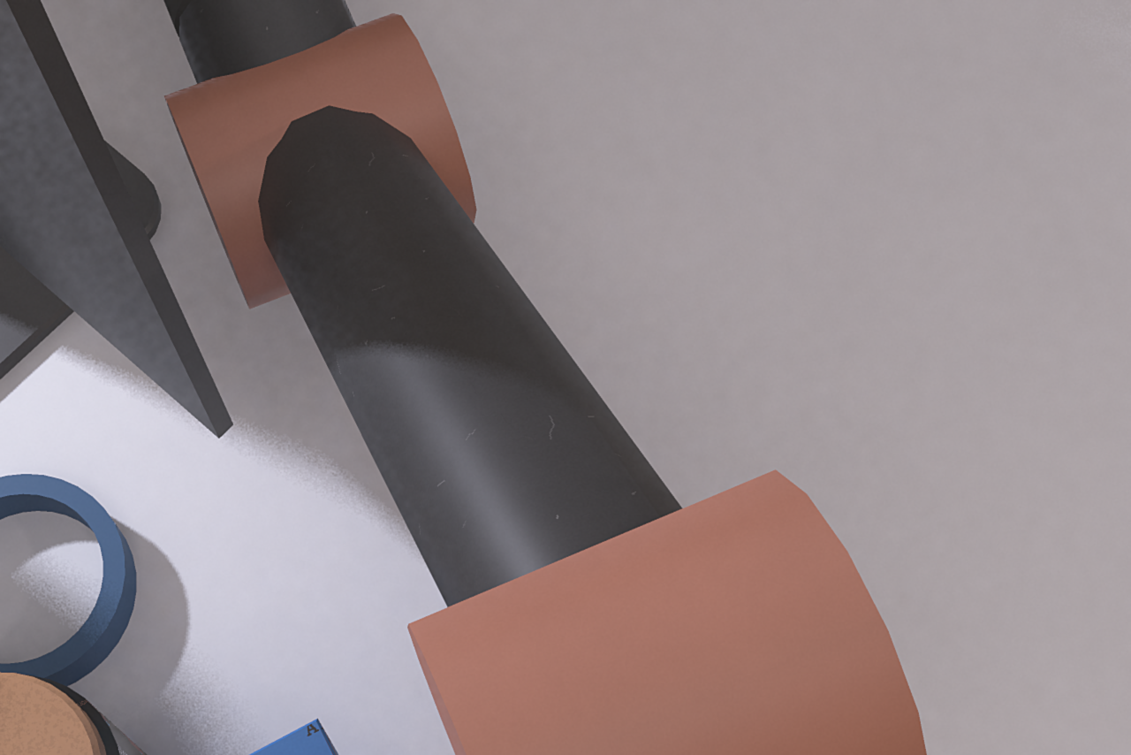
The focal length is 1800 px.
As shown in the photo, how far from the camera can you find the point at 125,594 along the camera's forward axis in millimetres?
784

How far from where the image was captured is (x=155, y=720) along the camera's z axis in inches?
30.78

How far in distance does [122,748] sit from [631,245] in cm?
35.1

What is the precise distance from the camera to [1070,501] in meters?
0.823

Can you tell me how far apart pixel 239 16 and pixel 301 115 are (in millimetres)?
55

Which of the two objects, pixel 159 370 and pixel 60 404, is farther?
pixel 60 404

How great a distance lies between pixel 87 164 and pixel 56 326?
0.362m

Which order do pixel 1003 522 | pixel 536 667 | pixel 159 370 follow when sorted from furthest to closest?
pixel 1003 522
pixel 159 370
pixel 536 667

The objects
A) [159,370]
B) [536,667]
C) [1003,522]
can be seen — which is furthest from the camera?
[1003,522]

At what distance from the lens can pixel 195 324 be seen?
0.854m

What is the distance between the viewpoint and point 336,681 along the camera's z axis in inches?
31.06

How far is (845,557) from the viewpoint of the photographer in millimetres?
382

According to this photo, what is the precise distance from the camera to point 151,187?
0.871 metres

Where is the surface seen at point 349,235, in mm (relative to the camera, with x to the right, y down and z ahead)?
(-67, -44, 560)

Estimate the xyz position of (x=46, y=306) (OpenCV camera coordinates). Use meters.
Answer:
(-0.243, -0.033, 0.846)

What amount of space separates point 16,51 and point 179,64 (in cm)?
45.4

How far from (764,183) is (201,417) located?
0.322 m

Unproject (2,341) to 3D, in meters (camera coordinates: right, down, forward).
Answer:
(-0.262, -0.017, 0.839)

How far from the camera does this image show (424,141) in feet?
2.099

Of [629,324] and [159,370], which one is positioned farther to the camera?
[629,324]

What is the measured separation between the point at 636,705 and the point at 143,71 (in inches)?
24.55

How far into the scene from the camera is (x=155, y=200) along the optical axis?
86.9 centimetres
